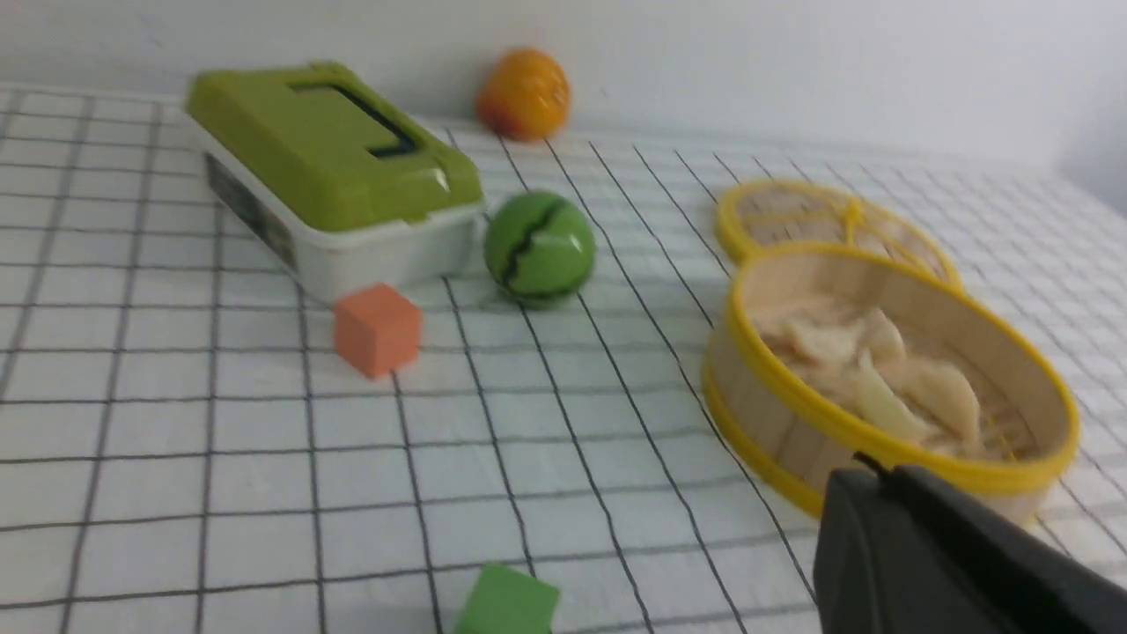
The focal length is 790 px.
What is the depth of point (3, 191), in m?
0.51
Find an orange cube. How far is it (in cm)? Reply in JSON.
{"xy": [377, 335], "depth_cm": 42.8}
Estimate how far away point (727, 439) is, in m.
0.48
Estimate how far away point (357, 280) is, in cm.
47.9
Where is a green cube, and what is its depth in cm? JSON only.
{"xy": [511, 606], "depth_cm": 31.7}
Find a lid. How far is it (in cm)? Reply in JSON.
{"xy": [772, 212], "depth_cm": 68.2}
